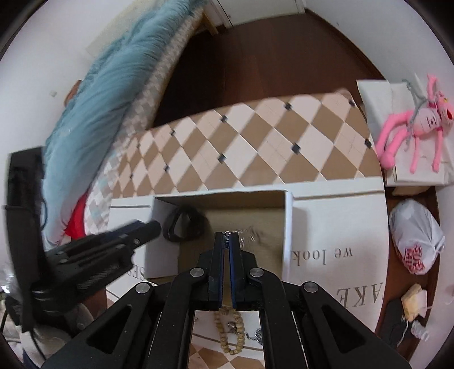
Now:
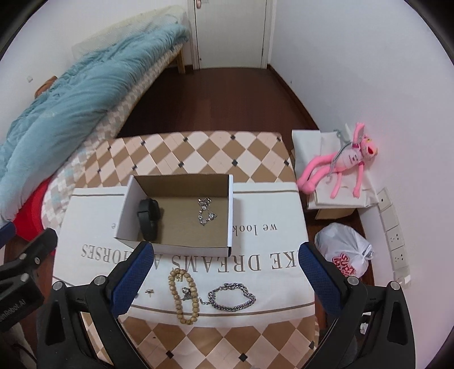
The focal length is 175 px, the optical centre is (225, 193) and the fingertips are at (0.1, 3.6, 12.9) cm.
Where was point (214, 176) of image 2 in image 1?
[264, 193]
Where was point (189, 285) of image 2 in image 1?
[236, 321]
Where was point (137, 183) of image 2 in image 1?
[164, 202]
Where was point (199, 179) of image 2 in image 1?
[246, 196]
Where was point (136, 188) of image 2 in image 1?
[164, 207]
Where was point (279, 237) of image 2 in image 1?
[354, 266]
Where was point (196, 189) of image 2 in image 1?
[242, 203]
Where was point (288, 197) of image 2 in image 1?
[372, 203]
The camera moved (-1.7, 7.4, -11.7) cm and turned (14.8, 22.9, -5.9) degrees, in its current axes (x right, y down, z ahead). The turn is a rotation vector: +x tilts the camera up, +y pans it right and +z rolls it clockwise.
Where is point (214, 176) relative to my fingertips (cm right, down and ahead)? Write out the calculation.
In image 1: (264, 193)
Lens distortion: small
Corrected for the turn = (264, 193) rotated by (-14.8, -22.9, 5.9) degrees = (190, 240)
Shift in y = 240 - 176 = 64 px
Pixels from centre = 240 - 193 = 47 px
Depth = (focal length × move down - pixels from centre × move ahead) / shift = (175 × 7.4 - 47 × (-11.7)) / 64 = (1295 - (-549.9)) / 64 = 1844.9 / 64 = 28.8 cm
Right of the camera = (x - centre x) × depth / focal length = (214 - 225) × 28.8 / 175 = -1.8 cm
Down from the camera = (y - centre y) × depth / focal length = (176 - 193) × 28.8 / 175 = -2.8 cm
From the fingertips = (right, down, depth) - fingertips = (-1.8, -2.8, 28.8) - (0.1, 3.6, 12.9) = (-1.9, -6.4, 15.9) cm
Between the fingers? no
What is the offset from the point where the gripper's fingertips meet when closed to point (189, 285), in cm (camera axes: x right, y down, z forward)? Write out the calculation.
In image 1: (236, 321)
Lens distortion: too large to triangulate
Depth ≈ 25.1 cm
Right of the camera ≈ -5.8 cm
Down from the camera ≈ 14.9 cm
From the fingertips = (right, down, depth) - fingertips = (-5.8, 14.9, 25.1) - (0.1, 3.6, 12.9) = (-5.9, 11.3, 12.2) cm
Between the fingers? no
